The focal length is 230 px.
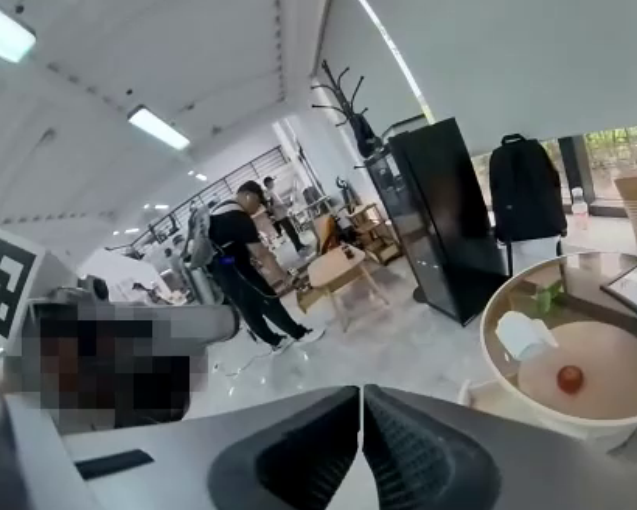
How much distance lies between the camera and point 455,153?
1.014 metres

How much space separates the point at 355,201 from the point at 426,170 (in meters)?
2.542

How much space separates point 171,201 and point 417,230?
14.655 feet

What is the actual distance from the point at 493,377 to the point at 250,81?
4253 mm

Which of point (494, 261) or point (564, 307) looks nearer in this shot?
point (564, 307)

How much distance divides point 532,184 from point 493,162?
230mm

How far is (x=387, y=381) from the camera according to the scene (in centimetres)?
114.8

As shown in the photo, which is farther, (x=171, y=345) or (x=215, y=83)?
(x=215, y=83)

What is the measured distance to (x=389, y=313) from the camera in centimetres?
175.7

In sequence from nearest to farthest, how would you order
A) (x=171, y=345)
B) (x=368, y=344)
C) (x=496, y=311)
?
(x=171, y=345) < (x=496, y=311) < (x=368, y=344)

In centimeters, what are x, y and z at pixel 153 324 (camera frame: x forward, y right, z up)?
(13.7, -10.7, -4.2)

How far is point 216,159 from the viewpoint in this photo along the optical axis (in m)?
4.048

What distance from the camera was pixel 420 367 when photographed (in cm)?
110.1

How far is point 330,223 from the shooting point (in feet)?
9.618

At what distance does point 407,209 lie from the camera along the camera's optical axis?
45.03 inches

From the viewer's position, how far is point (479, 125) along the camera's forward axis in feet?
3.492

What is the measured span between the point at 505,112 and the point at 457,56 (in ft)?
1.391

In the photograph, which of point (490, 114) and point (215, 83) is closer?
point (490, 114)

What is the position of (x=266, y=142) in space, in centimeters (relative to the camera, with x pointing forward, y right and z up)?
(417.8, -99.6, 206.4)

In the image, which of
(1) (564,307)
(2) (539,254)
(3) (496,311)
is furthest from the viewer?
(2) (539,254)

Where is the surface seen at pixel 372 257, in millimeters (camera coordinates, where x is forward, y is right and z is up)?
(3065, 708, -28)

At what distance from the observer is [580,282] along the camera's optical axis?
433 millimetres

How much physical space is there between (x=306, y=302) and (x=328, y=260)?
1.849 ft
